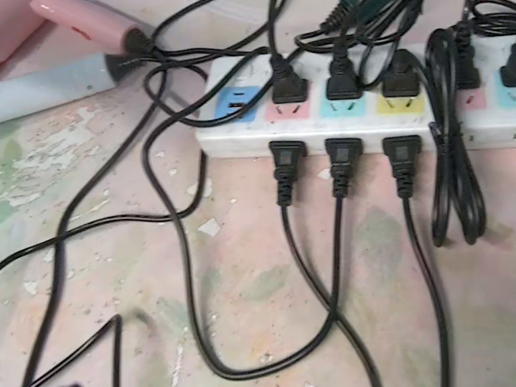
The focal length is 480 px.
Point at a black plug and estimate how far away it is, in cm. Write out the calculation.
Position in the image: (343, 147)
Opposite edges: (343, 138), (343, 197)
Size in pixels = 197 - 138 = 59 px
Physical size: about 3.9 cm
Distance = focal length * physical size / size in pixels = 480 * 3.9 / 59 = 31.7 cm
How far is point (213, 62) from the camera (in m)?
0.446
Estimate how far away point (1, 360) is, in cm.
33.5
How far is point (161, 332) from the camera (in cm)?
32.2
